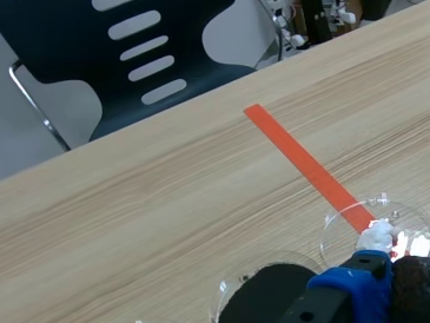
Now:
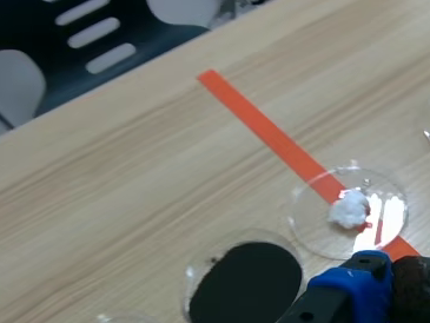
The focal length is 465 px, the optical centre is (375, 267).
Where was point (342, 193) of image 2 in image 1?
[371, 223]
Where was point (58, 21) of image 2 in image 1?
[122, 57]
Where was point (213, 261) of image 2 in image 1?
[245, 278]
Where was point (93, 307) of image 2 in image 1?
[131, 313]
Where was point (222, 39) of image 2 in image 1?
[267, 78]
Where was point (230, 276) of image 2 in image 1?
[260, 293]
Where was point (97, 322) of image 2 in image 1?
out of view
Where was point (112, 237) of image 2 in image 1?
[153, 250]
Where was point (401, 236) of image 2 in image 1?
hidden
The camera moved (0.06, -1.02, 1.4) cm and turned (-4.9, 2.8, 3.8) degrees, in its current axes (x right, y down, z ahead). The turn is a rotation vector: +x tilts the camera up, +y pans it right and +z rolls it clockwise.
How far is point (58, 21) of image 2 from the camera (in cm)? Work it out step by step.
Same point in image 1: (122, 57)
Lens distortion: too large to triangulate
Depth ≈ 89.2 cm
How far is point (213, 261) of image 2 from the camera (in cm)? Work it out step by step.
Same point in image 1: (245, 278)
Lens distortion: small
Corrected for the turn = (245, 278) rotated by (4.9, -2.8, -3.8) degrees = (220, 248)
Shift in y = 248 − 261 = -13 px
Pixels from centre = 248 − 267 = -19 px
Depth = (focal length × move down − pixels from centre × move ahead) ÷ shift = (465 × (-1.02) − (-19) × 1.4) ÷ (-13) = (-474.3 − (-26.6)) ÷ (-13) = -447.7 ÷ (-13) = 34.4 cm
